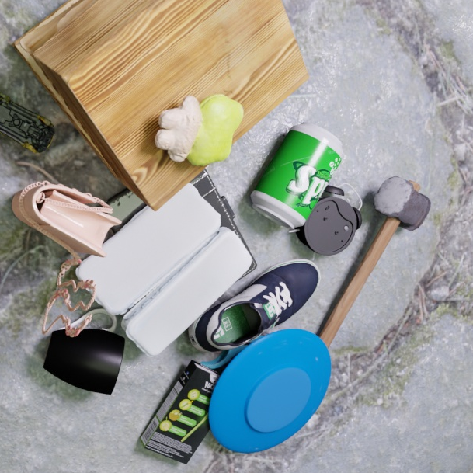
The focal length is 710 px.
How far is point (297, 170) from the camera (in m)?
0.989
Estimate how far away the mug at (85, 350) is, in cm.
99.6
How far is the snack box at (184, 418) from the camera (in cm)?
107.4
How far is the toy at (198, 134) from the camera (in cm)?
84.1
